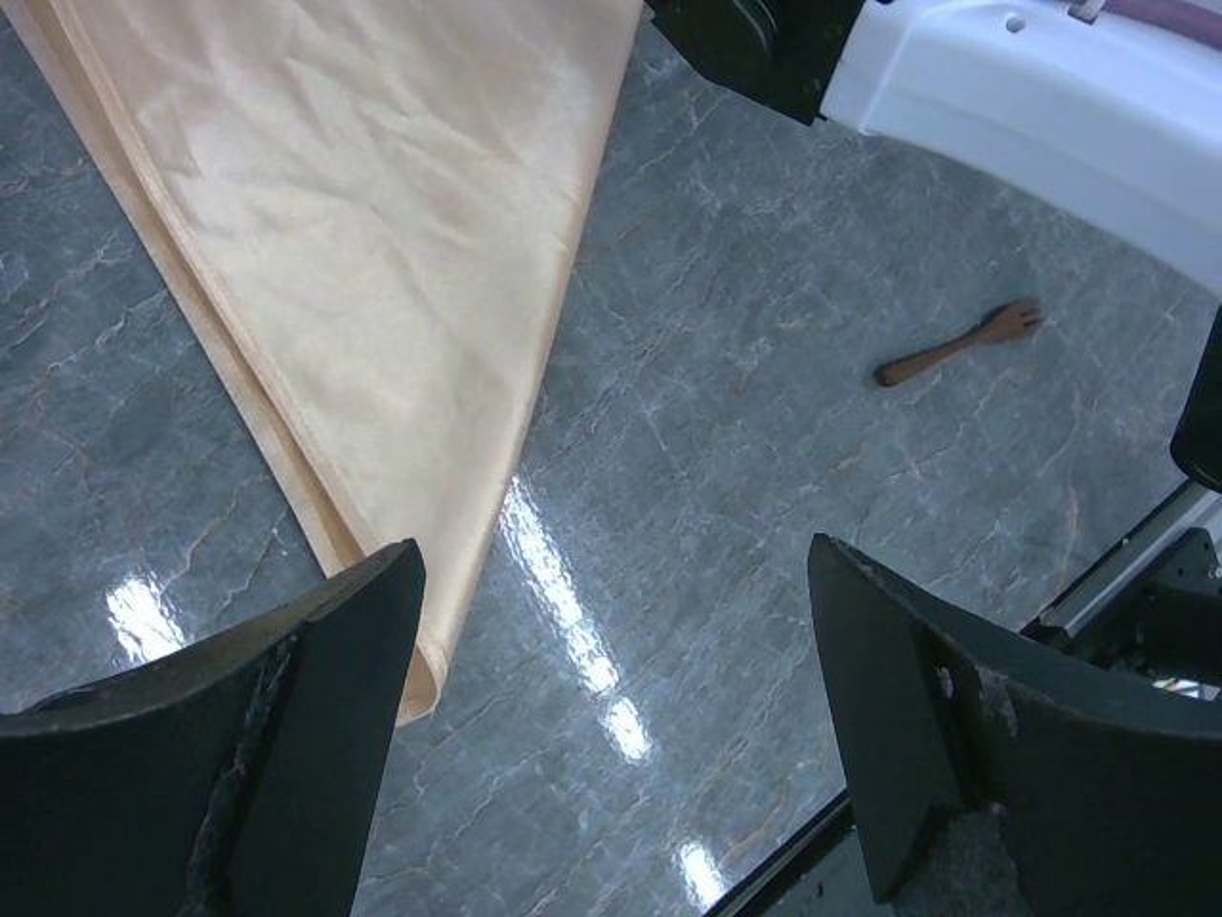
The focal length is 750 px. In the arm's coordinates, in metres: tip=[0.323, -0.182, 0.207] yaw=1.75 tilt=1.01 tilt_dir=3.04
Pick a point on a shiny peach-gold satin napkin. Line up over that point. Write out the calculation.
Shiny peach-gold satin napkin: pixel (354, 180)
Spot straight below the gripper: (433, 533)
Error right in the picture ~ -0.038 m
Error up in the picture ~ 0.149 m
Picture right, in the arm's axes = (cos(yaw), sin(yaw)) = (cos(1.75), sin(1.75)) = (-0.178, 0.984)
Picture up, in the arm's axes = (-sin(yaw), cos(yaw)) = (-0.984, -0.178)
Move = error right * picture right + error up * picture up = -0.038 * (-0.178, 0.984) + 0.149 * (-0.984, -0.178) = (-0.140, -0.064) m
Goal = tip + move = (0.323, -0.182) + (-0.140, -0.064) = (0.183, -0.246) m
Length of the move = sqrt((-0.140)**2 + (-0.064)**2) = 0.154 m
Lined up before the move (within 0.02 m)? 0.154 >= 0.02, so no
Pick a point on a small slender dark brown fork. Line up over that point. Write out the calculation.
Small slender dark brown fork: pixel (1012, 323)
Spot straight below the gripper: (433, 533)
Error right in the picture ~ 0.376 m
Error up in the picture ~ 0.133 m
Picture right, in the arm's axes = (cos(yaw), sin(yaw)) = (cos(1.75), sin(1.75)) = (-0.178, 0.984)
Picture up, in the arm's axes = (-sin(yaw), cos(yaw)) = (-0.984, -0.178)
Move = error right * picture right + error up * picture up = 0.376 * (-0.178, 0.984) + 0.133 * (-0.984, -0.178) = (-0.198, 0.346) m
Goal = tip + move = (0.323, -0.182) + (-0.198, 0.346) = (0.125, 0.164) m
Length of the move = sqrt((-0.198)**2 + 0.346**2) = 0.399 m
Lined up before the move (within 0.02 m)? 0.399 >= 0.02, so no
